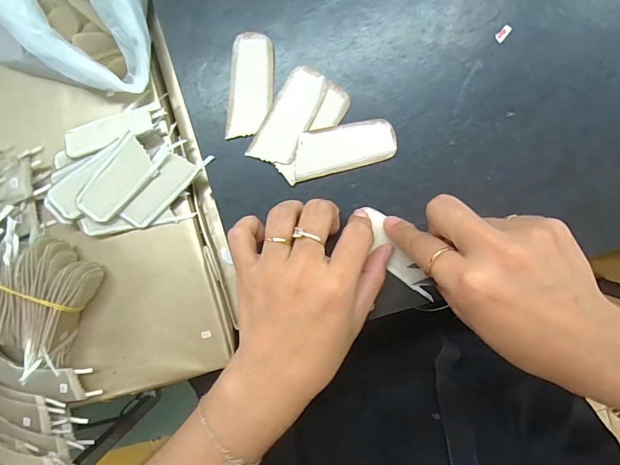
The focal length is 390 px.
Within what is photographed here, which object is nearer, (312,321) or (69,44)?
(312,321)

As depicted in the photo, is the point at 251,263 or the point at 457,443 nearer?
the point at 251,263

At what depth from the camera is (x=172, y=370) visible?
1.043 feet

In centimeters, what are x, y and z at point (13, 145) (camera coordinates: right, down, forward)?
(-24.0, -7.1, 32.0)

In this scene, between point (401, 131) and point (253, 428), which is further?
point (401, 131)

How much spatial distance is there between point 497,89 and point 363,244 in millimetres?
147

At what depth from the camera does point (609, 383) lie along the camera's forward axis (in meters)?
0.20

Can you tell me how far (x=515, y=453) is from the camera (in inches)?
12.27

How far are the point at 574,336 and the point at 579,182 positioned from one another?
119 mm

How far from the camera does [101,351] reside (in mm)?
324

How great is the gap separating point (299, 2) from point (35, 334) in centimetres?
30.6

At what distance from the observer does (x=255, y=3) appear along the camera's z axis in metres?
0.28

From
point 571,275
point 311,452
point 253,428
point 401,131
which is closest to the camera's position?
point 571,275

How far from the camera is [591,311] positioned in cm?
20.3

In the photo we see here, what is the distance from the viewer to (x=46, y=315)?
0.29m

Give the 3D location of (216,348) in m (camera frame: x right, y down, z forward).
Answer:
(-0.075, 0.093, 0.315)

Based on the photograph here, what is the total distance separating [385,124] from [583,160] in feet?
0.44

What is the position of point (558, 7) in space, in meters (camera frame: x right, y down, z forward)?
(0.163, -0.148, 0.258)

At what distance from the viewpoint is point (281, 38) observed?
27.8cm

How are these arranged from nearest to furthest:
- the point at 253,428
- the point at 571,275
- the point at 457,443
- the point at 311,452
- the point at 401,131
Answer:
the point at 571,275
the point at 253,428
the point at 401,131
the point at 457,443
the point at 311,452

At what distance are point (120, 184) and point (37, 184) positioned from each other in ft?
0.26

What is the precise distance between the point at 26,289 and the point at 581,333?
1.174 feet

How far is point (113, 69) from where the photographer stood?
288mm
